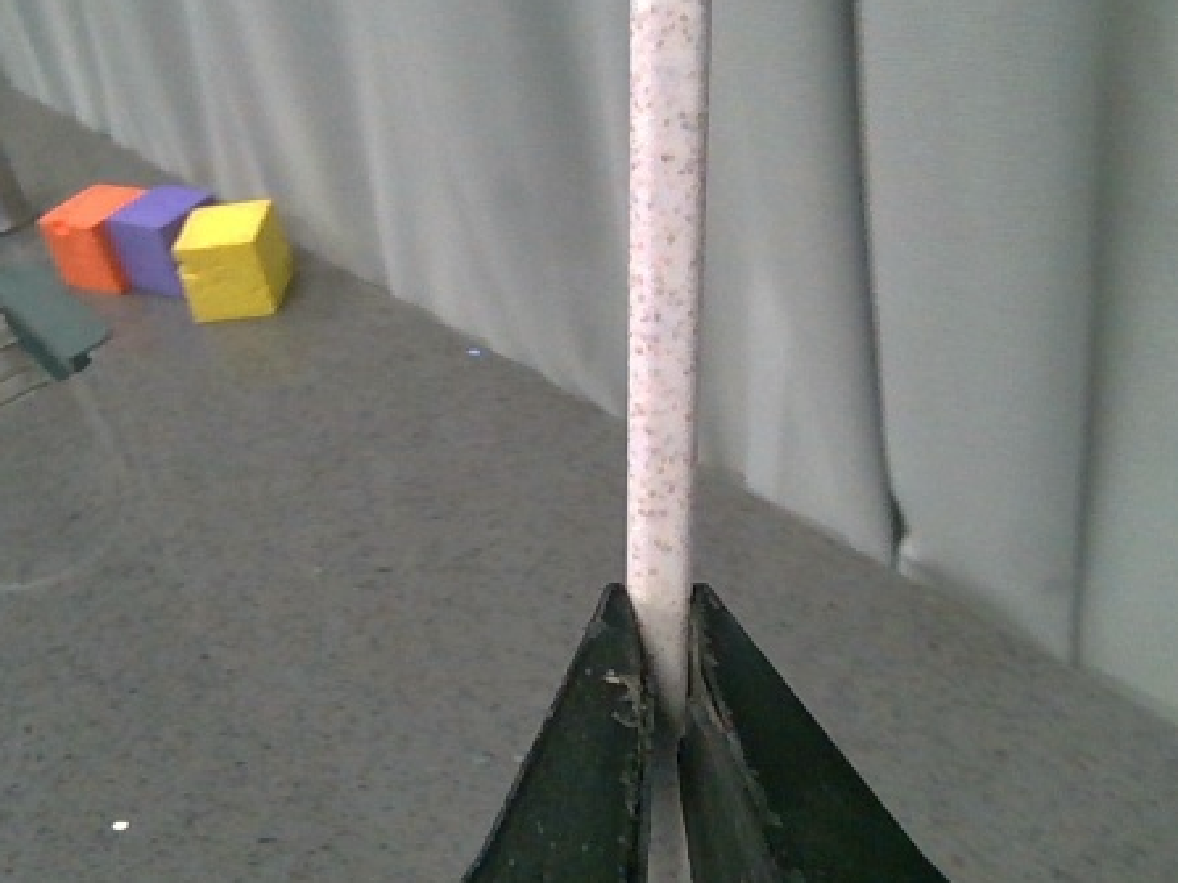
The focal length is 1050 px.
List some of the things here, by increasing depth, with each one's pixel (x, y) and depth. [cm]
1. yellow cube: [233, 259], 71.4 cm
2. purple cube: [143, 233], 74.5 cm
3. orange cube: [75, 235], 76.6 cm

